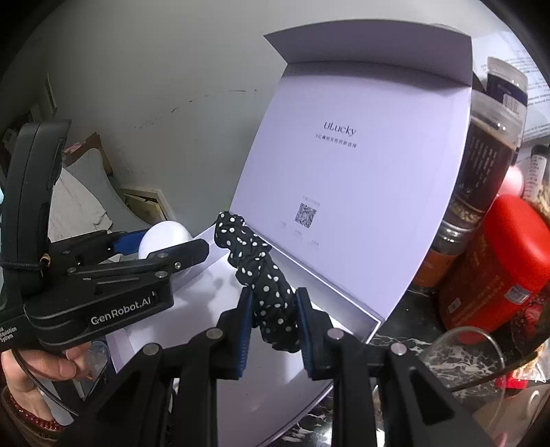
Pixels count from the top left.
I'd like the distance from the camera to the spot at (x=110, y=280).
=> approximately 8.1 cm
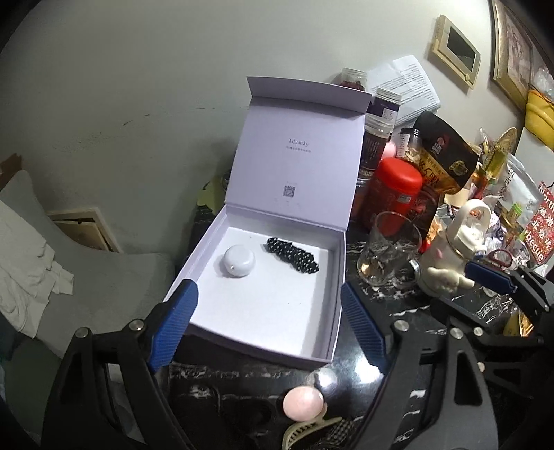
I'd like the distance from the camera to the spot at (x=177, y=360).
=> approximately 23.3 cm
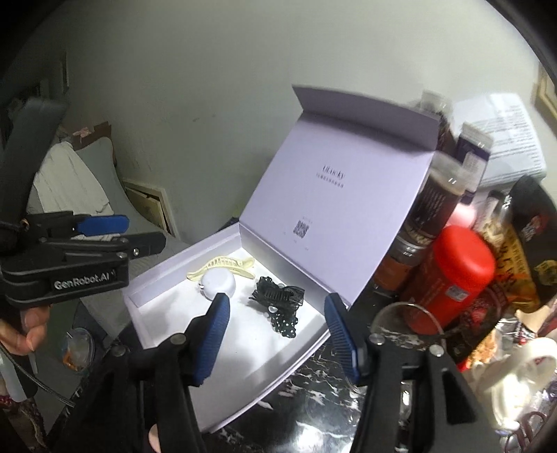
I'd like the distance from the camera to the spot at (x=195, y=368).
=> approximately 6.4 cm
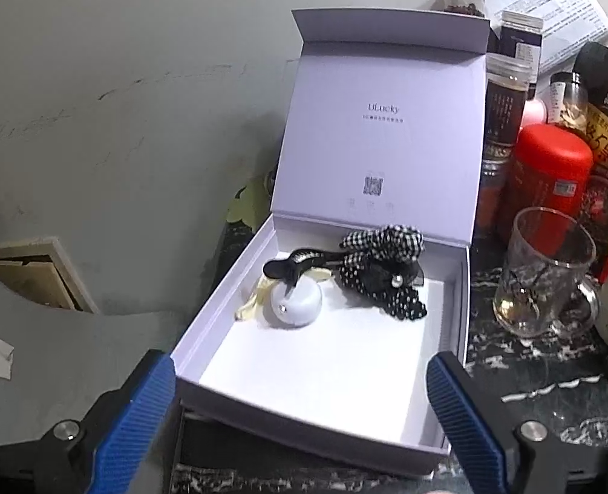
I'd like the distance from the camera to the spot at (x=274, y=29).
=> approximately 46.7 cm
